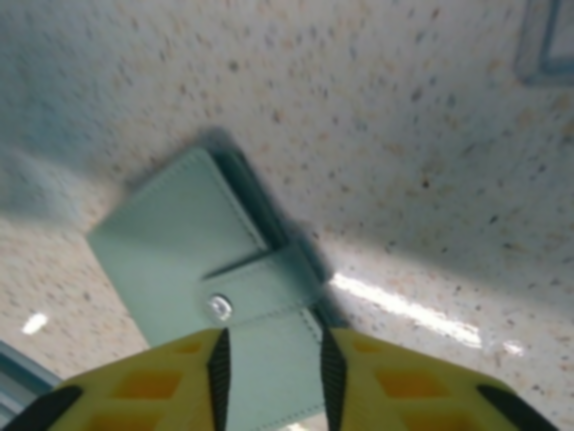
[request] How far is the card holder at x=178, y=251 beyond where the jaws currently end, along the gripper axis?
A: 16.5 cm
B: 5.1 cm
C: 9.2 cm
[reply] B
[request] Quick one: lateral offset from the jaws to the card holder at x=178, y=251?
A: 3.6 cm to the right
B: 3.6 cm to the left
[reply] B
